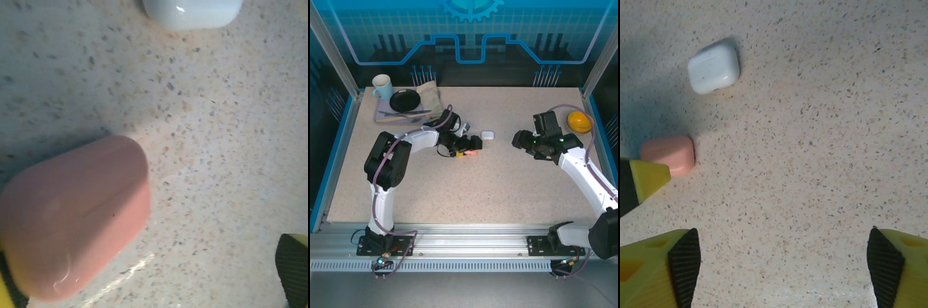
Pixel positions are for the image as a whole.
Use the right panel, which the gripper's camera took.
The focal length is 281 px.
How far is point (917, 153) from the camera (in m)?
0.228
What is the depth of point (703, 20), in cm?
32.1
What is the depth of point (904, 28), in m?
0.235
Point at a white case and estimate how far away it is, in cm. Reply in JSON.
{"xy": [713, 66], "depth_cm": 28.7}
